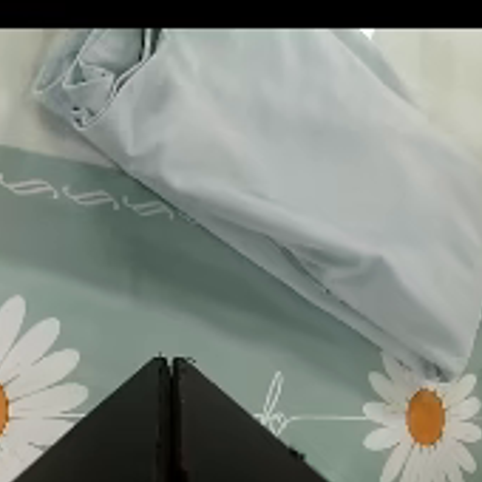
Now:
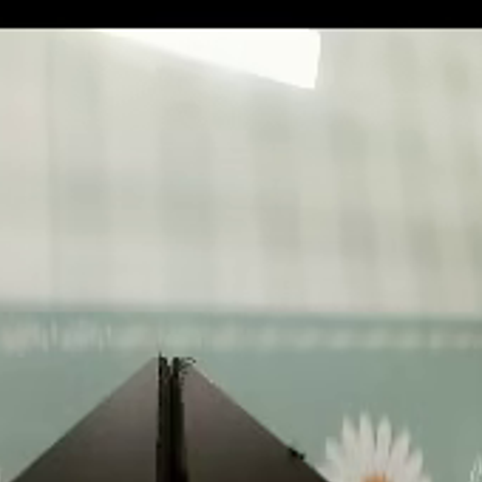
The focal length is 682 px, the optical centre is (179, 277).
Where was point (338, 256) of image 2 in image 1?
[415, 175]
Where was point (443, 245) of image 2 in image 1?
out of view
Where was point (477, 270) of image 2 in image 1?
out of view
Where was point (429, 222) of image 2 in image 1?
out of view
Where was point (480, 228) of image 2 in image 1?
out of view
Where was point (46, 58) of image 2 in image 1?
out of view
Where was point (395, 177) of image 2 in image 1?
out of view
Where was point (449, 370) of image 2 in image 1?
out of view
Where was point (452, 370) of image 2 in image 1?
out of view
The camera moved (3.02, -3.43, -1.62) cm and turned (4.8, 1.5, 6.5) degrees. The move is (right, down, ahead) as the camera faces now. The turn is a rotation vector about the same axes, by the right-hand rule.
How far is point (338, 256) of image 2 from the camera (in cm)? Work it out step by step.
Match in image 1: (415, 175)
Lens distortion: small
Without the rotation = (415, 175) rotated by (-4.8, -1.5, -6.5) degrees = (383, 209)
Disparity in y = 209 - 256 = -47 px
Pixels from centre = 209 - 277 = -68 px
Depth = (focal length * move down - pixels from centre * move ahead) / disparity = (682 * (-3.43) - (-68) * (-1.62)) / (-47) = (-2339.26 - 110.16) / (-47) = -2449.42 / (-47) = 52.1 cm
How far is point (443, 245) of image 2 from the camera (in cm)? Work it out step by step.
Match in image 1: out of view, so can't triangulate
Depth ≈ 58.9 cm
